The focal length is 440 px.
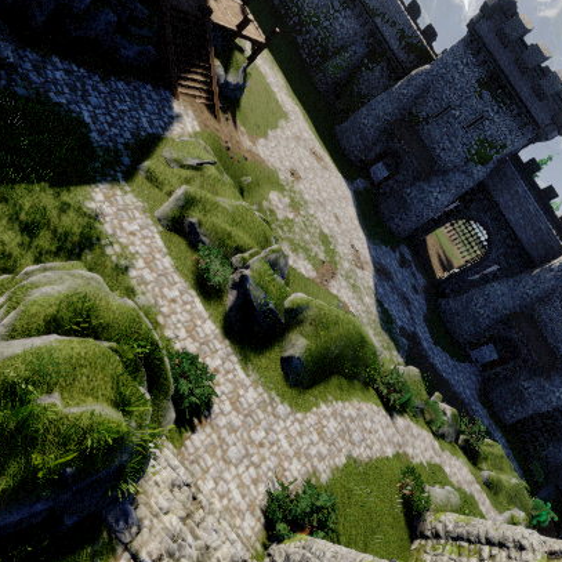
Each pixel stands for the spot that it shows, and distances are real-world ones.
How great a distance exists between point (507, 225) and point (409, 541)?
100 ft

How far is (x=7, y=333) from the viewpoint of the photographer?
893cm

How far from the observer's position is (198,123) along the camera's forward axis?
22.1 meters

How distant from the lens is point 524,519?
18977 millimetres

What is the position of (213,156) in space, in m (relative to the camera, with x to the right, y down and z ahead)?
(-3.21, -5.99, 21.04)

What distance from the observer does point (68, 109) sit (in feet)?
53.3

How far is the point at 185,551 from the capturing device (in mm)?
9791

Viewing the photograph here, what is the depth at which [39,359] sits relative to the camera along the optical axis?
741 cm

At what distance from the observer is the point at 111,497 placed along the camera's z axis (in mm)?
8574

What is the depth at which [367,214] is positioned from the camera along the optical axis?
38454 mm

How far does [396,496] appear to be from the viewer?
55.1 feet

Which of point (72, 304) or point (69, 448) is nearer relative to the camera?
point (69, 448)

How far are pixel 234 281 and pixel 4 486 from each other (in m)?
11.2

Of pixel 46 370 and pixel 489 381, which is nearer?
pixel 46 370

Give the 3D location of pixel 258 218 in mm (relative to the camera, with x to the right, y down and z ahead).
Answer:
(-1023, -2998, 20909)

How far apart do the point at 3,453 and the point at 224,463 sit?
735 centimetres

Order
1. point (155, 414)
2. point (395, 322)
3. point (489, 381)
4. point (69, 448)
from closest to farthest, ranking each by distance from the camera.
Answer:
point (69, 448) < point (155, 414) < point (395, 322) < point (489, 381)

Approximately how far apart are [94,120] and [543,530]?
134 ft

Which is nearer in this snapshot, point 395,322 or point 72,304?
point 72,304

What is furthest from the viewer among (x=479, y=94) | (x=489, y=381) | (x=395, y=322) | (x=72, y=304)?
(x=489, y=381)

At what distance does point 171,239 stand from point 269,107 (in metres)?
20.8

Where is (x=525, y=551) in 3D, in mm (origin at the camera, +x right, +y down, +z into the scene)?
(8429, 9274, 15256)

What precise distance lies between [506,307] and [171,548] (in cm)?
3556
